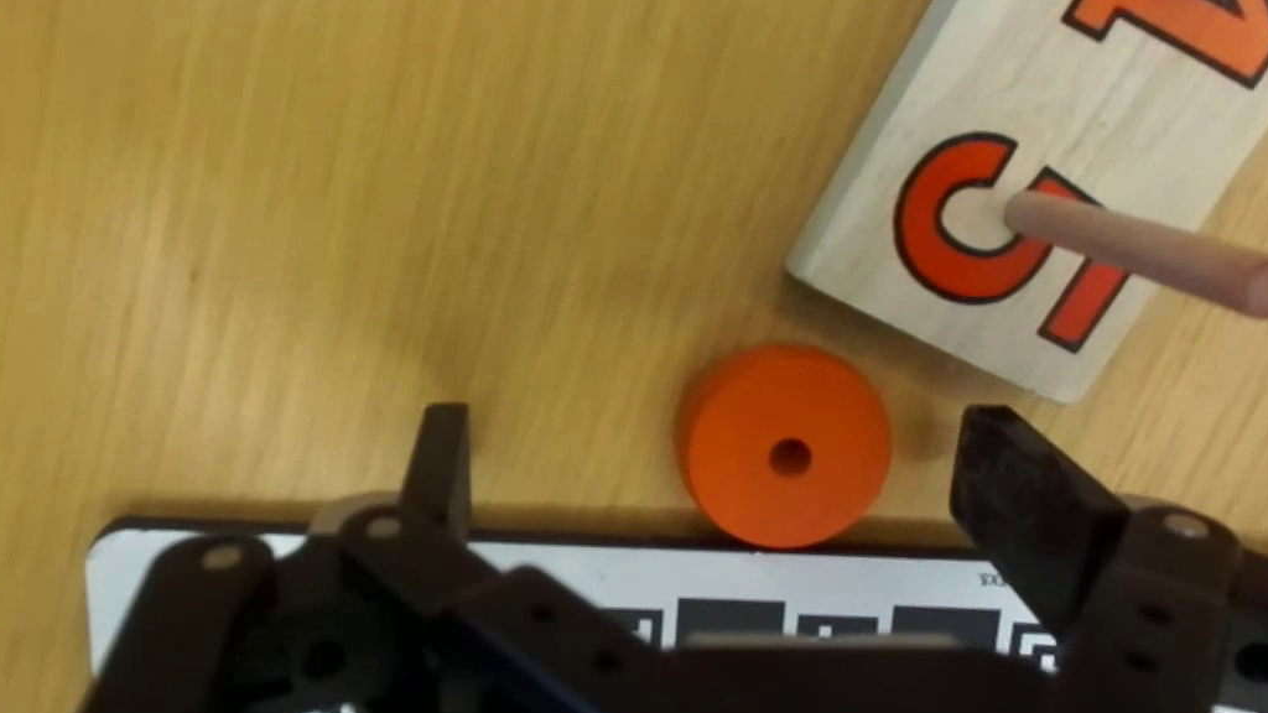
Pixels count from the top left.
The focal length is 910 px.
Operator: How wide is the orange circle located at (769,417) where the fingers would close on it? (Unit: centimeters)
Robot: 3.8
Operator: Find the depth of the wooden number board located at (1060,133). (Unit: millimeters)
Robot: 140
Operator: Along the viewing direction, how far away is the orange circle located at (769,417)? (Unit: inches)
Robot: 6.1
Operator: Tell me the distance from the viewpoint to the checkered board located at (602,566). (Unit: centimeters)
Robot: 16.8
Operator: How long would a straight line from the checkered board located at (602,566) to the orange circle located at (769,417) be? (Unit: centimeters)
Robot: 4.2
